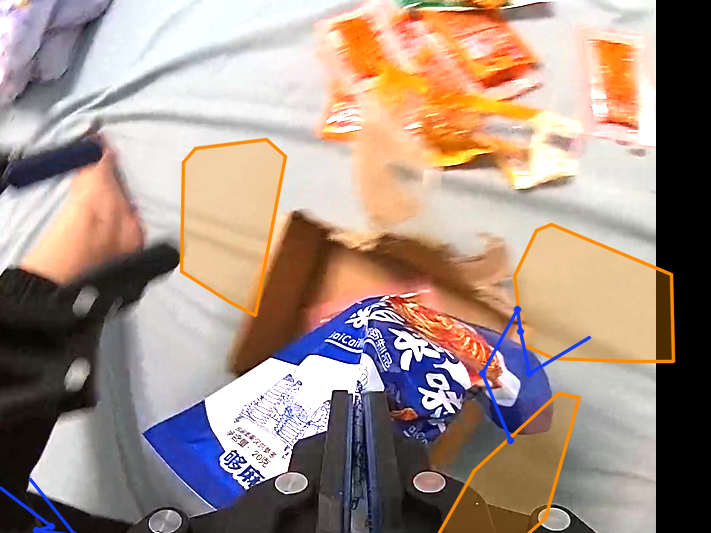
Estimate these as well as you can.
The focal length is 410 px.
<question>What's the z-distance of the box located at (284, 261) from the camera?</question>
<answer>25.5 cm.</answer>
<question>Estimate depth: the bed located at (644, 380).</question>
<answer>18.3 cm.</answer>
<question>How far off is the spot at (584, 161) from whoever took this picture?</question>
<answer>21.8 cm.</answer>
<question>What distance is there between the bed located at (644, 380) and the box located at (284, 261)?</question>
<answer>23.6 cm.</answer>
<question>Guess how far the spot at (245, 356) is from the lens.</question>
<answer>25.1 cm.</answer>
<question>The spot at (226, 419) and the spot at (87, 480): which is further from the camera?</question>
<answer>The spot at (87, 480).</answer>
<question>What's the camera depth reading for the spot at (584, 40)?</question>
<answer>22.4 cm.</answer>
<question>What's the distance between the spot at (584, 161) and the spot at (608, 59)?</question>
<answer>9.0 cm.</answer>
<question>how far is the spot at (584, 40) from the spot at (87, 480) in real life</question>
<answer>66.6 cm.</answer>
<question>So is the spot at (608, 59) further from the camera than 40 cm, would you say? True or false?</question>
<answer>False.</answer>
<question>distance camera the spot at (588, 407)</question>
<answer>19.7 cm.</answer>
